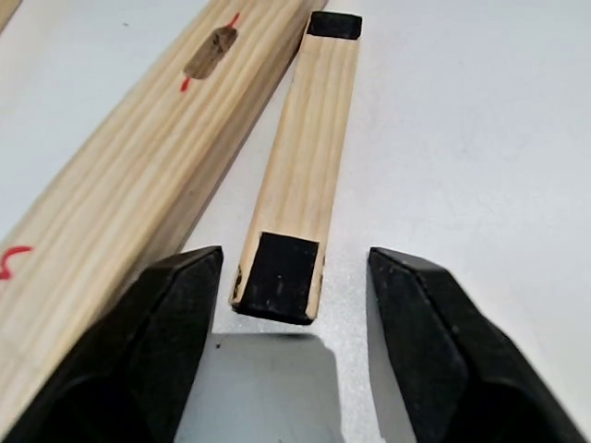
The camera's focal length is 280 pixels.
Operator: What depth would a depth sensor at the camera report for the surface at (241, 25)?
(1) 12 cm
(2) 25 cm
Robot: 1
Operator: Is the surface at (112, 148) more in the foreground than the surface at (431, 303)?
(1) No
(2) Yes
Robot: 1
Operator: Could you check if the surface at (434, 87) is closer to the camera than 7 cm?
(1) No
(2) Yes
Robot: 1
Operator: I wonder if the surface at (511, 279) is further away from the camera than the surface at (79, 321).
(1) No
(2) Yes
Robot: 2
Operator: I'd like the distance from the camera to the surface at (327, 312).
(1) 4 cm
(2) 9 cm
Robot: 2
